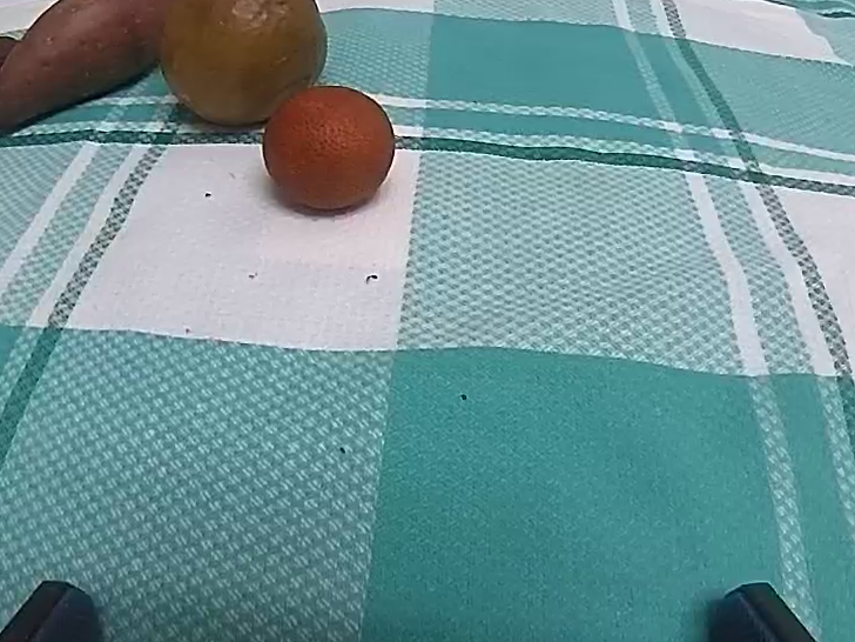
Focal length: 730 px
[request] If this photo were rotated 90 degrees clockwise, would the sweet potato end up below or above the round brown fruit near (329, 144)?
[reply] above
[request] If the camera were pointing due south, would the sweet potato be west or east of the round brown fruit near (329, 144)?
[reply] east
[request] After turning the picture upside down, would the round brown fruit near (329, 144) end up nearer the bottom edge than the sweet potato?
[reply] no
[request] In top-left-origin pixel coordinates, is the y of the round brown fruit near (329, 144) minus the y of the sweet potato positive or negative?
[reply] positive
